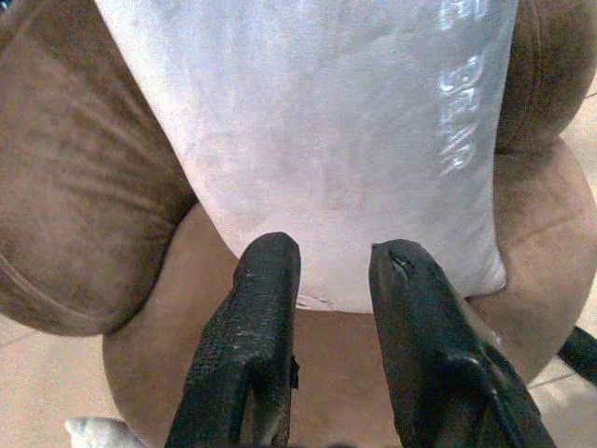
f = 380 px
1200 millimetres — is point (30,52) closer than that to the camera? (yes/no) Yes
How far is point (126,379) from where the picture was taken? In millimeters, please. Depth: 585 millimetres.
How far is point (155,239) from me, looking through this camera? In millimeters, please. It's 656 millimetres away.
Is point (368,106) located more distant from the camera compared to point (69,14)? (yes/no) No
